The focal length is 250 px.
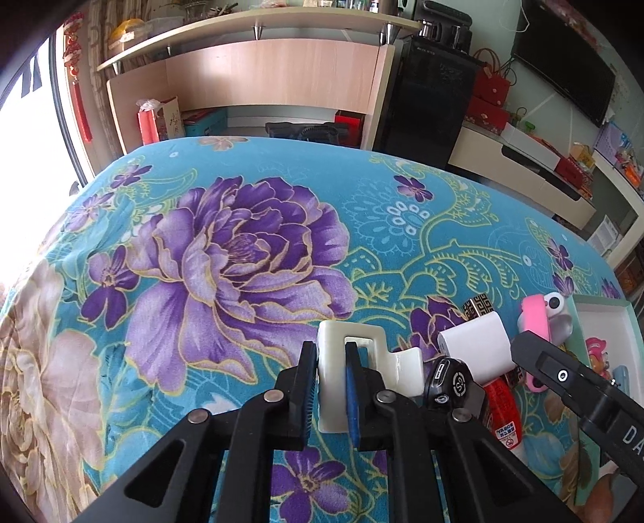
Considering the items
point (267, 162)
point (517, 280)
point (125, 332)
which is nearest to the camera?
point (125, 332)

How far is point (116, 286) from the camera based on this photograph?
14.6 cm

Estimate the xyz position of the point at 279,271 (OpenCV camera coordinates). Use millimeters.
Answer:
(-34, -9, 176)

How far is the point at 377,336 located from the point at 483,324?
76 mm

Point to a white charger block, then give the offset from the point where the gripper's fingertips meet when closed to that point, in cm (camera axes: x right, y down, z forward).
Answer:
(475,346), offset (9.2, 0.4, -0.1)

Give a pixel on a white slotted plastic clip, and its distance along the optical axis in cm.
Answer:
[362, 338], 11.3 cm

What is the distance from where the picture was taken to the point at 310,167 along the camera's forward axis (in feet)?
0.838

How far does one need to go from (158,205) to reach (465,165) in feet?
4.412

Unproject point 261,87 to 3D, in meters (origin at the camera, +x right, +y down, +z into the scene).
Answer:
(-0.342, -1.039, 0.966)

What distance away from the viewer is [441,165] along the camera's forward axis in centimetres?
104.7

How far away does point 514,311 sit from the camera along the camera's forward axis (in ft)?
0.587

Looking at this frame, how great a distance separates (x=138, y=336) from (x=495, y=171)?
1.502 metres

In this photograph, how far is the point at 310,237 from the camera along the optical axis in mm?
197

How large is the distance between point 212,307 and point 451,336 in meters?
0.156

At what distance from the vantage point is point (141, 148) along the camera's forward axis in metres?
0.290

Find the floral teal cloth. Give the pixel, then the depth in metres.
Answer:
(226,249), 0.182 metres

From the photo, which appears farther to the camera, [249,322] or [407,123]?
[407,123]

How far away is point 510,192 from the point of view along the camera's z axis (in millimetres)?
1110

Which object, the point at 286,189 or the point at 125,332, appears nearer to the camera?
the point at 125,332

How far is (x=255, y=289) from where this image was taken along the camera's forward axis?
165 mm

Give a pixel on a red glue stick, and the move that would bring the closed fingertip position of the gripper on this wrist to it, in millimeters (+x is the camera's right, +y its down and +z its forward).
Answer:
(501, 410), offset (109, 44, -21)
